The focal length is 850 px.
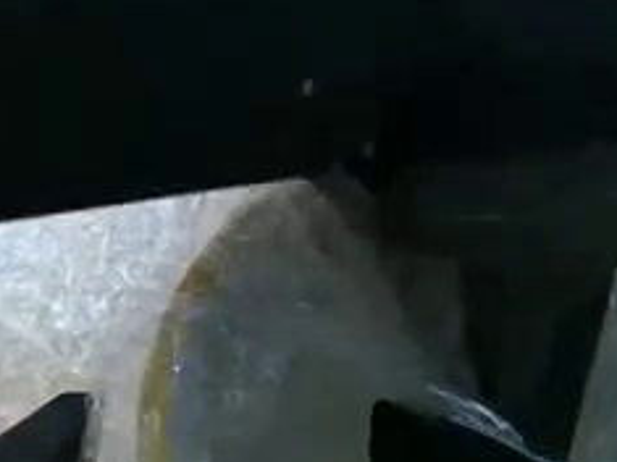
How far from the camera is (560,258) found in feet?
0.291

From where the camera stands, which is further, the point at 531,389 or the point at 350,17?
the point at 531,389

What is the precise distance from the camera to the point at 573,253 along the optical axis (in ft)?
0.288

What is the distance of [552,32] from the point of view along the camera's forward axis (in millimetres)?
74

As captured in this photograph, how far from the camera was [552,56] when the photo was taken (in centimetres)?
7.4

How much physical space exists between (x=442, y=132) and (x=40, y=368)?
6.50 inches

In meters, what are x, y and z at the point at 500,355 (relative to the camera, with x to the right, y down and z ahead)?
(0.021, 0.014, 0.098)

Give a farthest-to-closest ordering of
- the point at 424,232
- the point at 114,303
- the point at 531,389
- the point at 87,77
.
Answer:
the point at 114,303
the point at 531,389
the point at 424,232
the point at 87,77

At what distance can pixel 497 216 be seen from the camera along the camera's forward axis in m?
0.077

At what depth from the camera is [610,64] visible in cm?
7.7

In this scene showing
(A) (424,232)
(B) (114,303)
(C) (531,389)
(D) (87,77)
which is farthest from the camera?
(B) (114,303)

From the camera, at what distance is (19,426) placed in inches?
3.44

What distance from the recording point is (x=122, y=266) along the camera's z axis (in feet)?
0.744

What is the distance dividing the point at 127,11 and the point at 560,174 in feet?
0.137

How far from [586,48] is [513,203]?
0.014 meters

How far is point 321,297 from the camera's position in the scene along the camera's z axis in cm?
11.2

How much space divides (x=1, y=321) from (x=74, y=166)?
0.575 feet

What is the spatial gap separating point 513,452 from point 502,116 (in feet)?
0.119

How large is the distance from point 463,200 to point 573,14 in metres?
0.017

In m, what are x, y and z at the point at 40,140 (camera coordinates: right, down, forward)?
(-0.017, -0.006, 0.053)

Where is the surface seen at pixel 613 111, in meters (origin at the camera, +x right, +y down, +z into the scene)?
(0.026, -0.010, 0.079)

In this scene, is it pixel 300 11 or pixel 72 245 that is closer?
pixel 300 11
